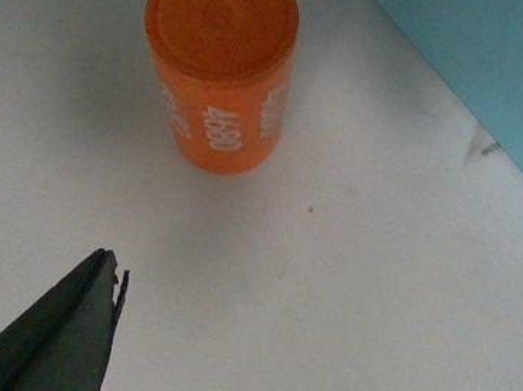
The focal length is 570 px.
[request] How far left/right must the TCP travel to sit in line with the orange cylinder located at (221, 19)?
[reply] left: 25mm
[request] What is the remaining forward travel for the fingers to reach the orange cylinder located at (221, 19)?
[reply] 85mm
